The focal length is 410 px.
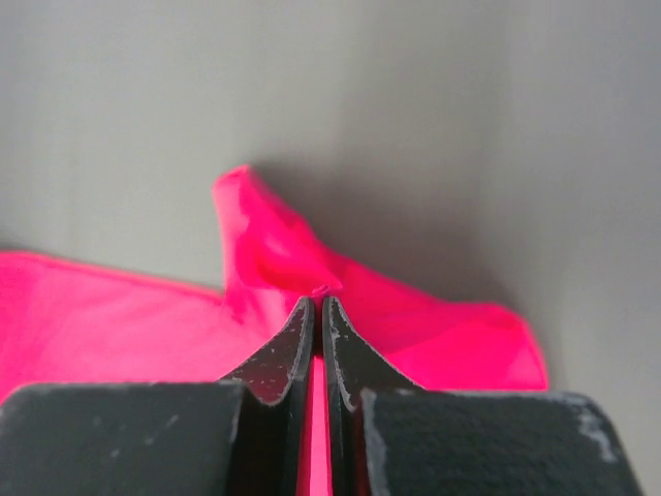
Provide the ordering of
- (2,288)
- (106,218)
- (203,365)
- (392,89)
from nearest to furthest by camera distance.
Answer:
1. (392,89)
2. (203,365)
3. (106,218)
4. (2,288)

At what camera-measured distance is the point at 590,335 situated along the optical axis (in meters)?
0.19

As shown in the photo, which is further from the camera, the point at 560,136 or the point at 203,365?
the point at 203,365

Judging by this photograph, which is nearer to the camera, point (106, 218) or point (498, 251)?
point (498, 251)

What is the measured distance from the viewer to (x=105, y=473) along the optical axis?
0.098 feet

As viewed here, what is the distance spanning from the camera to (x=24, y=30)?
37.1 cm

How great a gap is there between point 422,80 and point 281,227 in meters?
0.12

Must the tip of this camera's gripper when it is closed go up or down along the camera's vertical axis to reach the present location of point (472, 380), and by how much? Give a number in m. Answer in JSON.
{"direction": "down", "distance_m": 0.049}

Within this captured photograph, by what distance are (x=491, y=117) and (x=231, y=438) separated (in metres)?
0.21

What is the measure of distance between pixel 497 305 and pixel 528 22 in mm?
141

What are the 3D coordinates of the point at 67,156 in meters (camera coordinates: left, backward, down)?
(0.237, -0.360, -0.085)

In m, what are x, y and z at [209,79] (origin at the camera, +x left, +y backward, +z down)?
(0.085, -0.283, -0.121)

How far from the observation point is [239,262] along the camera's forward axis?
0.26 m

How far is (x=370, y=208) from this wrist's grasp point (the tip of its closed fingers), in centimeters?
10.3

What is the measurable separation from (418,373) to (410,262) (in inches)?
2.42

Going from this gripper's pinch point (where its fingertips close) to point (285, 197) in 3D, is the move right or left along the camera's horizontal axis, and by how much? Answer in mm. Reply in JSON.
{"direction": "left", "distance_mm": 25}

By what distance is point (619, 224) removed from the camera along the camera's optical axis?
18.6 cm

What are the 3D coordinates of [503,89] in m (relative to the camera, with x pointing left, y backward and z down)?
(-0.087, -0.202, -0.081)

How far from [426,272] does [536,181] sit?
7.3 centimetres

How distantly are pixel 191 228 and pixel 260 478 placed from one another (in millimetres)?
282

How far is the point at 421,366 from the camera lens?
223 millimetres

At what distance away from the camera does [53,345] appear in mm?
392

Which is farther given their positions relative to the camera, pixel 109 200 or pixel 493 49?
pixel 109 200

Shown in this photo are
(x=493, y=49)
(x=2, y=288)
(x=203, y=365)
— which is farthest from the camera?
(x=2, y=288)

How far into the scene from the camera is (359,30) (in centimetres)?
23.3

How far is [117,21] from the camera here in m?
0.32

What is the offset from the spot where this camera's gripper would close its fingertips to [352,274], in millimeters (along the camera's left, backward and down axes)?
(-16, -83, -7)
